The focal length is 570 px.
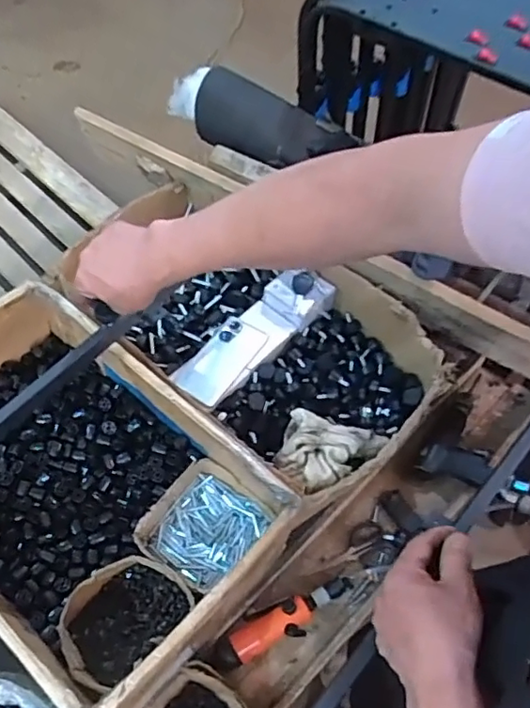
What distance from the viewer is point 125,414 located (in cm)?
83.2

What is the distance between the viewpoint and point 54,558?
718 mm

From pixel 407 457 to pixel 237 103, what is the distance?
698mm

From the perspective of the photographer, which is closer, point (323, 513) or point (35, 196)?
point (323, 513)

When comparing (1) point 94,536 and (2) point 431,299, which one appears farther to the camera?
(2) point 431,299

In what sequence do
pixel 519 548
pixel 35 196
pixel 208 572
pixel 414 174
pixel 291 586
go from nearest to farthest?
pixel 414 174, pixel 208 572, pixel 291 586, pixel 519 548, pixel 35 196

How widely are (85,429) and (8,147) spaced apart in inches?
70.67

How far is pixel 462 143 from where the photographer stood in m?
0.44

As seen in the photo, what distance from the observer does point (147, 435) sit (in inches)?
32.09

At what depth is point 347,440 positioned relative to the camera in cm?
78.7

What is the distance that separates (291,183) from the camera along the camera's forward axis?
483 millimetres

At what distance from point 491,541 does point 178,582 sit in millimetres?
1099

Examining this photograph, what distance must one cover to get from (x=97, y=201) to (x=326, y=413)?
1456 millimetres

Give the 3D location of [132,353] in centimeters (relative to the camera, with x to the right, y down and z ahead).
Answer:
(-18.8, 0.2, 78.8)

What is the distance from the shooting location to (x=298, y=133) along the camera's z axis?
41.22 inches

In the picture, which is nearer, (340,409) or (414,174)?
(414,174)

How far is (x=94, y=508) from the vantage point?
0.78 meters

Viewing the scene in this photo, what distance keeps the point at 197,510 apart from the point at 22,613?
0.27 meters

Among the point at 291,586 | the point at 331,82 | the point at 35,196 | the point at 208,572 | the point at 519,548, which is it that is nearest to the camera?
the point at 208,572

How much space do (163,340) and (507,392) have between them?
58.5 centimetres

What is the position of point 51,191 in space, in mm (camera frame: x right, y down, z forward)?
(-786, -582, 2088)

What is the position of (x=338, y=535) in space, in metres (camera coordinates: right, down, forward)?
(0.110, 0.281, 0.871)

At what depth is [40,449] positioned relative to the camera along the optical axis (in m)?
0.82
